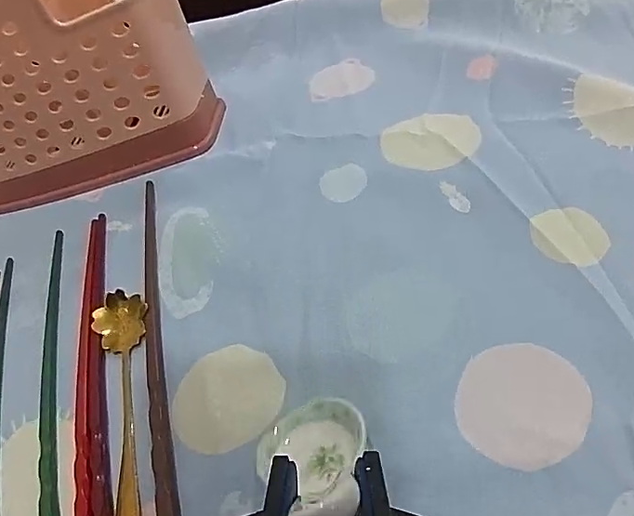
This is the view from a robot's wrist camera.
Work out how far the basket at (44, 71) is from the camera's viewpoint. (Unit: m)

0.288 m

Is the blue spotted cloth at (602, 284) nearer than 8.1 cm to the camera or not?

no

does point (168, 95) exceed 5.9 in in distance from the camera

yes

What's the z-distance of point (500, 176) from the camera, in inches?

10.1 in

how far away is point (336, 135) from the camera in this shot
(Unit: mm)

309 mm

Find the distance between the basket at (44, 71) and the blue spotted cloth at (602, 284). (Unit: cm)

29.9 cm

